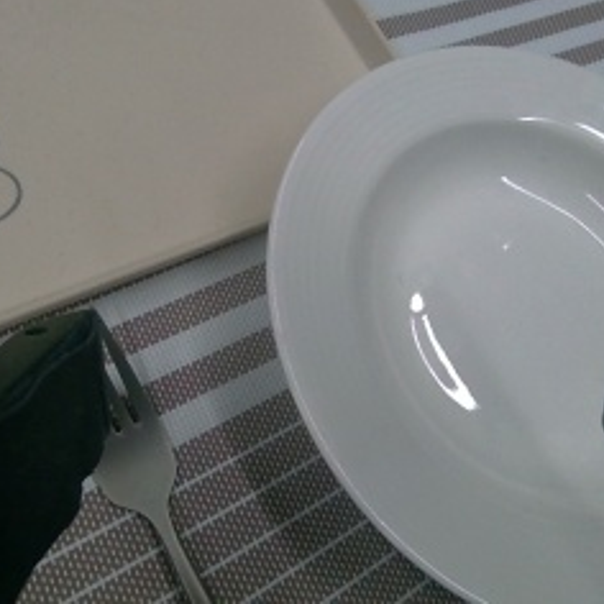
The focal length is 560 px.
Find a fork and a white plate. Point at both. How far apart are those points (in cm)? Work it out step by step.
Fork: at (136, 469), depth ~ 16.8 cm
White plate: at (505, 206), depth ~ 23.1 cm
Difference in the image plane ~ 16.1 cm
Depth difference = 23.1 - 16.8 = 6.3 cm
Total distance = sqrt(difference in the image plane**2 + depth difference**2) = sqrt(16.1**2 + 6.3**2) = 17.3 cm
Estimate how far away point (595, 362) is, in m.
0.215
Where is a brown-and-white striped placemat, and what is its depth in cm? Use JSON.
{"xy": [282, 543], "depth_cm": 17.1}
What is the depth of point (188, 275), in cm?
19.8
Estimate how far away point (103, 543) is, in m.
0.160
